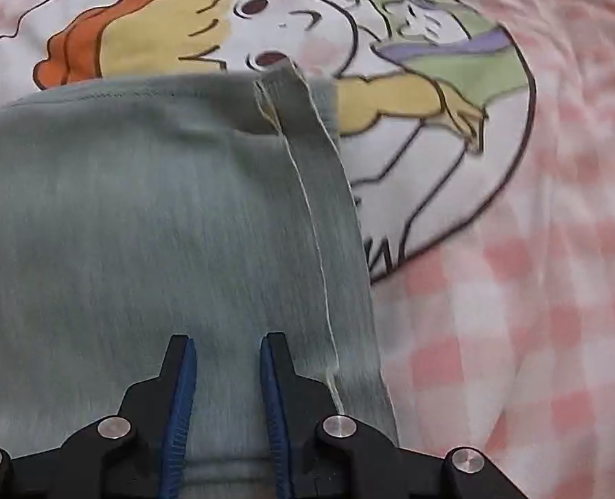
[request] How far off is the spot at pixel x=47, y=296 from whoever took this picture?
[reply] 12.4 cm.
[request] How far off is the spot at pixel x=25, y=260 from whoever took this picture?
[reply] 12.7 cm.
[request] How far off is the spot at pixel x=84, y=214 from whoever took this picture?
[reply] 12.9 cm.
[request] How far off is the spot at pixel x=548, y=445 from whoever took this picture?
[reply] 12.4 cm.
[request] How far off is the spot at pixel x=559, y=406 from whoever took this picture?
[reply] 12.9 cm.
